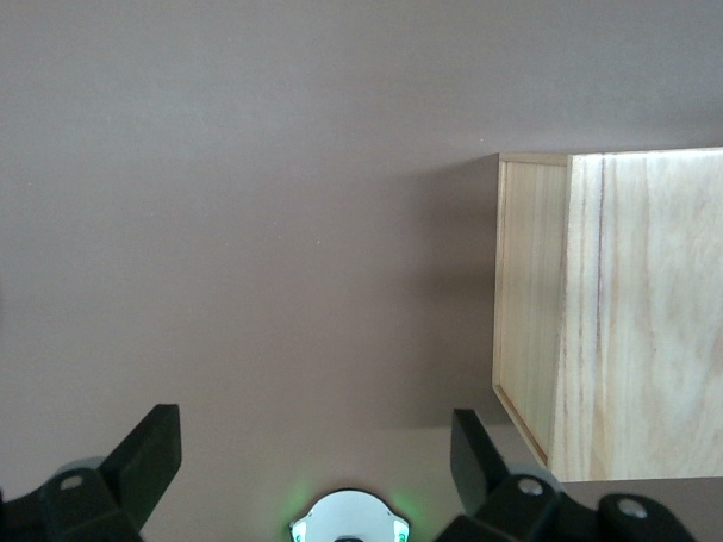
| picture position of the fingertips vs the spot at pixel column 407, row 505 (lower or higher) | Higher |
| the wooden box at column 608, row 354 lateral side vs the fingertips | Right |
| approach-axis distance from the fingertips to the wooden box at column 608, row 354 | 29 centimeters |
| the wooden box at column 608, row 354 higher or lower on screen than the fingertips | Higher |
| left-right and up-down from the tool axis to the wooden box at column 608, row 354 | 27 centimeters right and 6 centimeters down |
